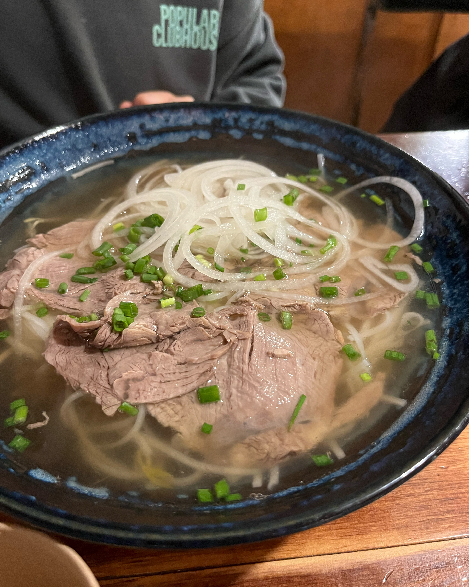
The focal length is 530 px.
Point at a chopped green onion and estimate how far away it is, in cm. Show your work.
Position in the image: (296, 411)
Endpoints: (288, 431), (303, 393)
Size in the image = sqrt((303 - 288)**2 + (431 - 393)**2) = 41 px
Actual size ~ 1.8 cm
Distance = focal length * actual size / size in the image = 530 * 1.8 / 41 = 23.3 cm
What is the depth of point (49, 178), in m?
0.334
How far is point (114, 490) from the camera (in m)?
0.216
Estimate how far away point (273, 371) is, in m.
0.245
